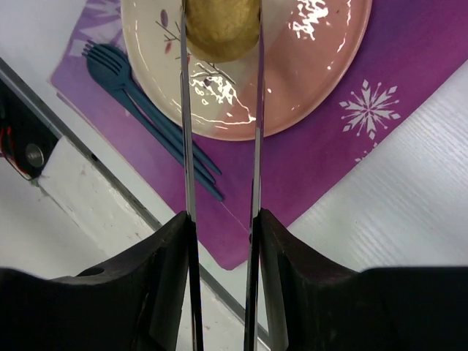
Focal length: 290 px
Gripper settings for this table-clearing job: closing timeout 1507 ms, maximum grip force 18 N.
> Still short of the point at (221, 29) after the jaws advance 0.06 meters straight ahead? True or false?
true
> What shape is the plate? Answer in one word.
Round
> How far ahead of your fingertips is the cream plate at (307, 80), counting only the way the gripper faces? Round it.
0.12 meters
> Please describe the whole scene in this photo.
A gripper with two long, thin fingers reaches down over a round, pale plate with a light pattern, and a rounded yellow-brown item is at the top between the fingers. The plate sits on a purple mat with white snowflake designs, next to dark blue-green cutlery that includes a fork. The mat lies on a pale surface, and there is something dark at the left edge.
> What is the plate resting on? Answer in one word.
Mat
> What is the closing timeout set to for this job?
The closing timeout is set to 1507 ms.
